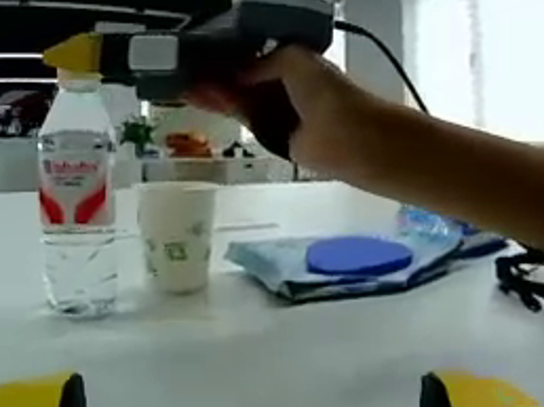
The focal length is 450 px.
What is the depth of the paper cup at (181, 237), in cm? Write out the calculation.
True size ≈ 5.8 cm
Edge pixels: (139, 233), (211, 240)
Apparent size = √((211 - 139)² + (240 - 233)²) = 72 px
Distance from the camera = focal length × true size / apparent size = 450 × 5.8 / 72 = 36.2 cm
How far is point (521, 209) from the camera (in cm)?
21.8
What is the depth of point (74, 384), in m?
0.10
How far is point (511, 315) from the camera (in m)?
0.29
